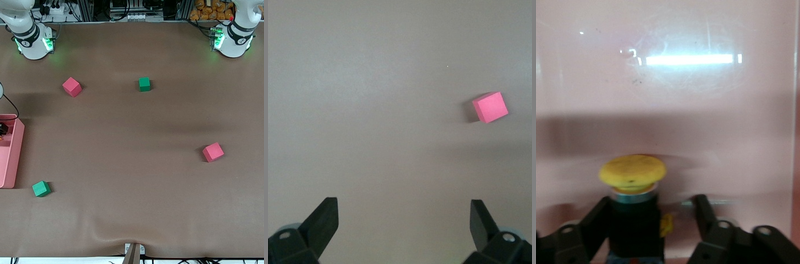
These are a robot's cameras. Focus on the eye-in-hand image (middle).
1. Which direction along each gripper axis, and how far, to get the fingertips on the pink cube near (490, 107)? Tell me briefly.
Estimate: 7.3 in right, 2.9 in up and 15.5 in forward.
